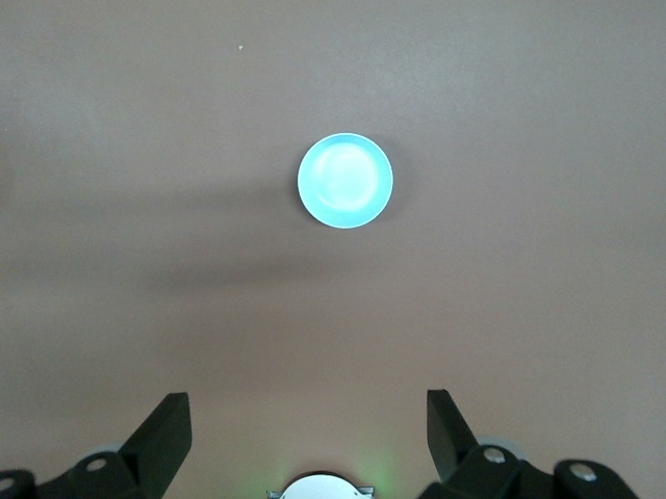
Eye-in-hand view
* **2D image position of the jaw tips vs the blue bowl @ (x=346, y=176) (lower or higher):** Lower
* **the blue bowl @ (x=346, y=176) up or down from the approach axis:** Up
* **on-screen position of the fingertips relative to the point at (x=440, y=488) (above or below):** Above
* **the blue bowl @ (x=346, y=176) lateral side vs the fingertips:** Right
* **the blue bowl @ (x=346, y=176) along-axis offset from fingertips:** 40.1 centimetres
